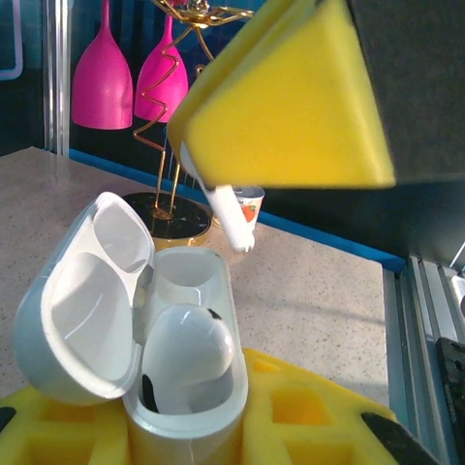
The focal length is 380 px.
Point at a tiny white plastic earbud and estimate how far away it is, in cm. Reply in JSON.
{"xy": [188, 346], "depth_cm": 6.1}
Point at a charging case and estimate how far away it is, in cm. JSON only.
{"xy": [87, 314], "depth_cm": 6.4}
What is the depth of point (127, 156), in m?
0.791
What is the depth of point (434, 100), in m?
0.066
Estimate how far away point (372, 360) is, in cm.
40.5
